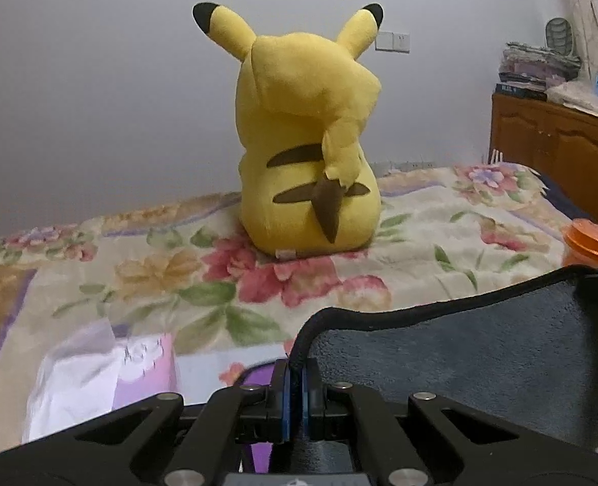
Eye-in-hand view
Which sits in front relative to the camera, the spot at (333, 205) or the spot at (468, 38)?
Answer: the spot at (333, 205)
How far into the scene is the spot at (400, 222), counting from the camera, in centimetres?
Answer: 71.6 centimeters
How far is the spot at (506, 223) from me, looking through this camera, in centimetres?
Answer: 71.8 centimeters
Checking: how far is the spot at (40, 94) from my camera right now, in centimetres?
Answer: 118.0 centimeters
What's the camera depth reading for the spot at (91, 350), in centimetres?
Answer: 26.5 centimeters
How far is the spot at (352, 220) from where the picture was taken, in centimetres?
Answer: 57.5 centimeters
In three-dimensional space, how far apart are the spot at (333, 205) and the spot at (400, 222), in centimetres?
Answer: 22.7 centimeters
